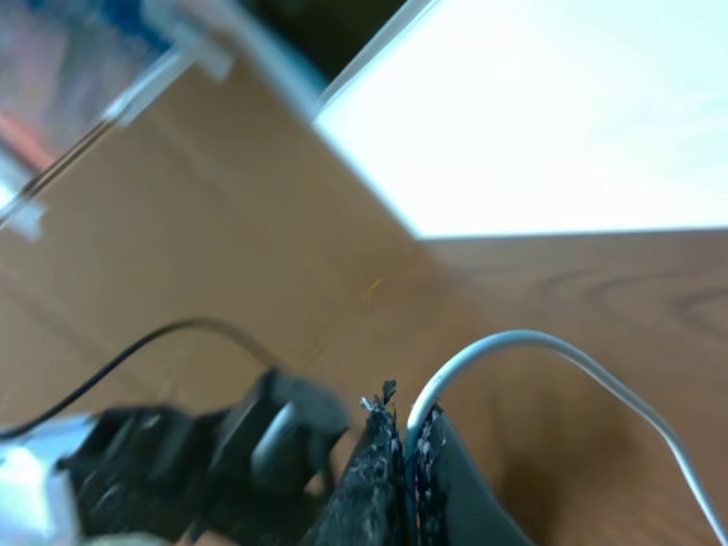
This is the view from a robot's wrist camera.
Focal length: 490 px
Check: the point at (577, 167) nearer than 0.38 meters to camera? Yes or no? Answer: No.
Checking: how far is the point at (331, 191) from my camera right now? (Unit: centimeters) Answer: 105.8 centimeters.
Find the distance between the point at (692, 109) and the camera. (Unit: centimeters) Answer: 41.8 centimeters.
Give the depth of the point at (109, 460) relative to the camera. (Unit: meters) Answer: 0.312 meters.
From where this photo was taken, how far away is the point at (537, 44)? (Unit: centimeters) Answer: 49.4 centimeters.
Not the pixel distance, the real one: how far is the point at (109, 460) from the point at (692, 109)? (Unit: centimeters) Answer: 53.1 centimeters.
